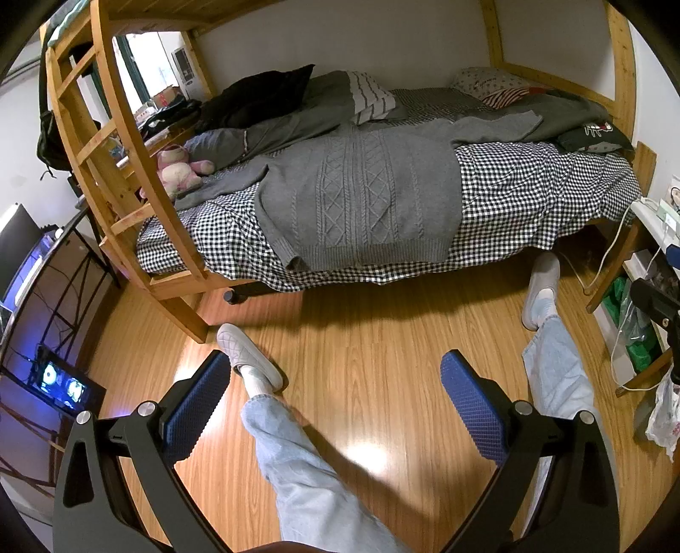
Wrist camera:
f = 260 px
how far away is the black-and-white checked bedsheet @ [544, 200] from the grey blanket @ [298, 115]
Answer:
36.6 inches.
How far is the grey blanket @ [298, 115] from where the picture was taken?
Answer:
35.5 inches.
Determine the additional camera distance of the wooden plank floor @ [374, 340] over the black-and-white checked bedsheet @ [544, 200].
Answer:
13.8 inches.
Let me know whether the spot at pixel [394, 343] is farther from the camera than 50 inches.
Answer:
No.
Say whether the pink plush toy @ [181, 168] is located less than 23 inches from the camera that shot this.
Answer:
No.
Guess how far the speckled pillow @ [480, 81] is from the lens.
Answer:
36.4 inches.
